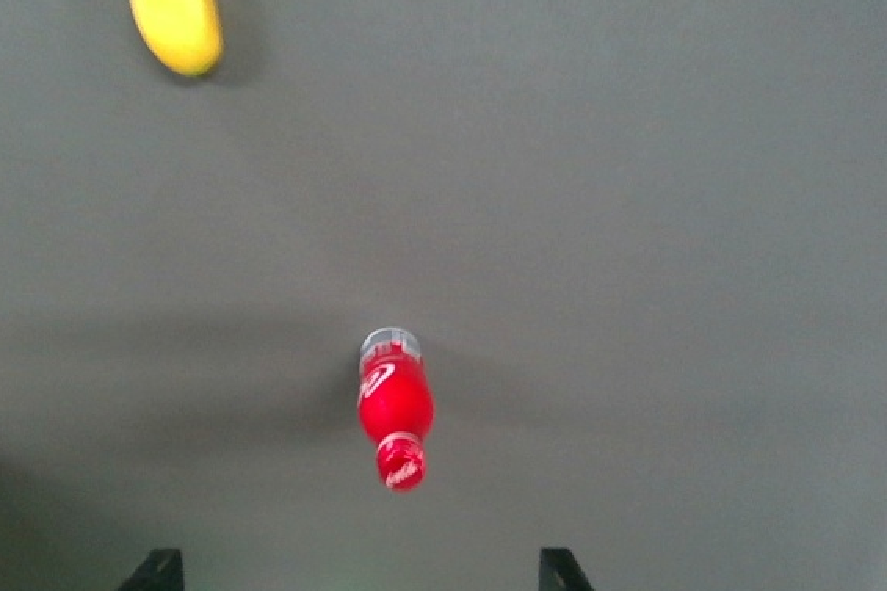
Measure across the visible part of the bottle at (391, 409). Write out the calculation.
Actual span ≈ 4.8 cm
Edge pixels: (358, 409), (433, 409)
Apparent span = 433 − 358 = 75 px
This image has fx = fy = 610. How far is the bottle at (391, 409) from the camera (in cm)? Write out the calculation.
Depth = focal length × actual span ÷ apparent span = 610 × 4.8 ÷ 75 = 39.0 cm
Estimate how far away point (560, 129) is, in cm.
44.8
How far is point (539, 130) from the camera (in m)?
0.448
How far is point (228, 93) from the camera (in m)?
0.427
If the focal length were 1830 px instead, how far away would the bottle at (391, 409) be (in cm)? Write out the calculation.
Depth = focal length × actual span ÷ apparent span = 1830 × 4.8 ÷ 75 = 117.1 cm
